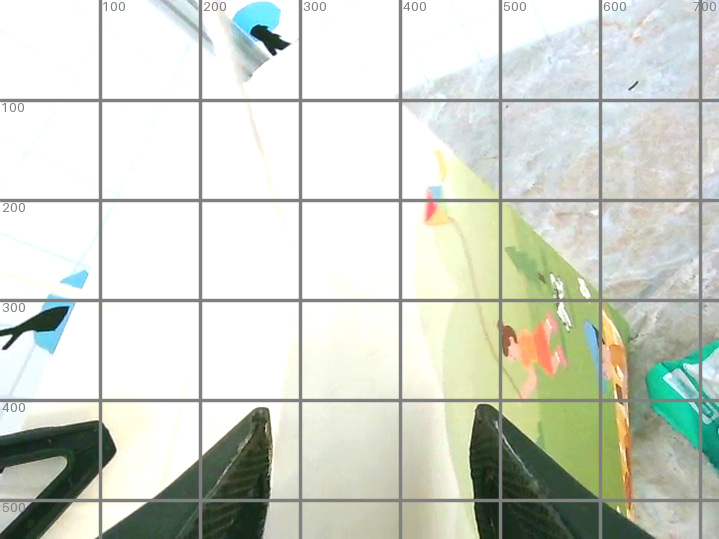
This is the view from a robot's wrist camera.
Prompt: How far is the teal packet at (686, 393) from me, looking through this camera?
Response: about 228 millimeters

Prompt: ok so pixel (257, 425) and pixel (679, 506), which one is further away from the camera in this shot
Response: pixel (679, 506)

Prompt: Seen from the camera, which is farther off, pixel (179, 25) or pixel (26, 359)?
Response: pixel (179, 25)

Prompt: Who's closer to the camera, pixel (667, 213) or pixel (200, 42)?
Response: pixel (667, 213)

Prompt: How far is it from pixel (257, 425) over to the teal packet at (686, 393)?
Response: about 242 millimeters

